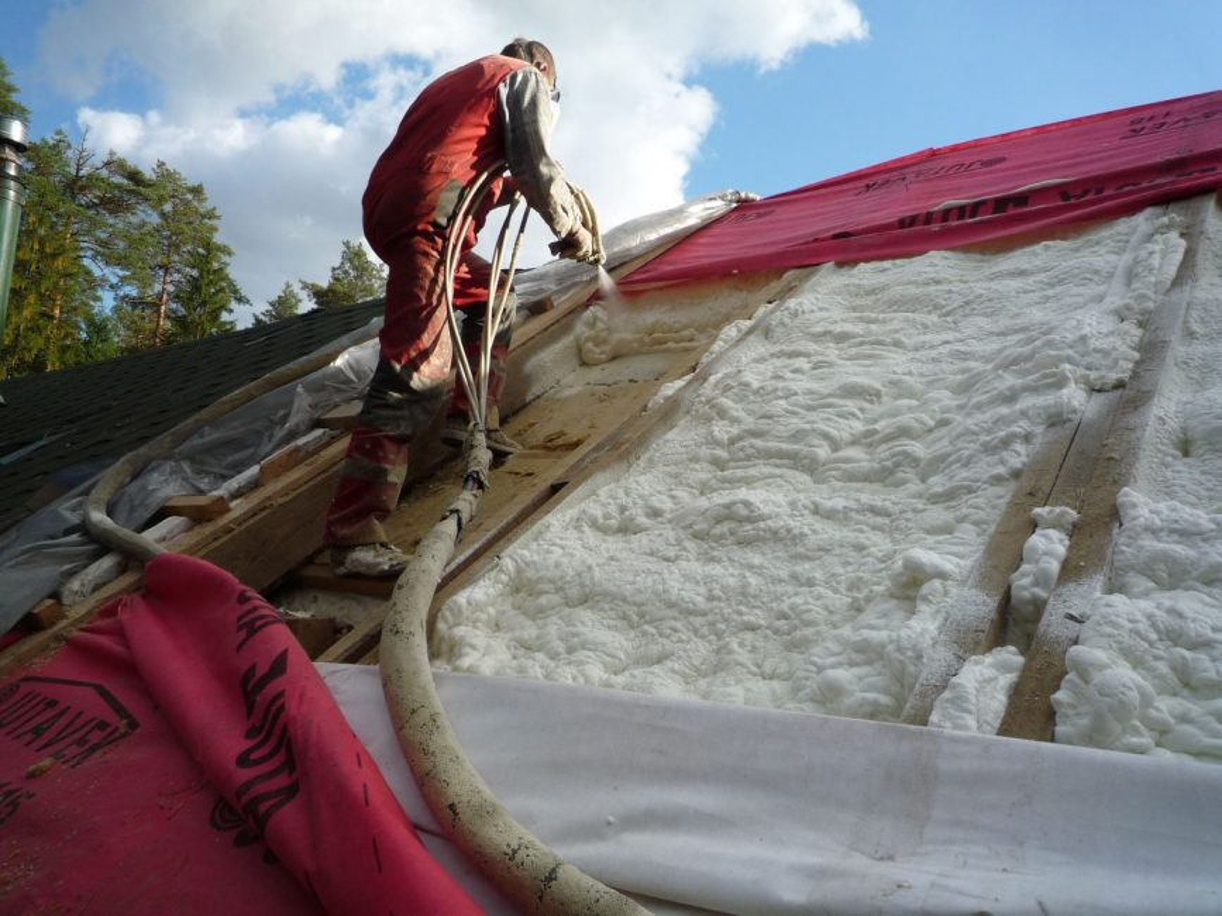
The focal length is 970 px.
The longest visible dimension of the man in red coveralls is 6.3 feet.
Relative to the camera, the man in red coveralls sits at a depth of 10.8 feet.
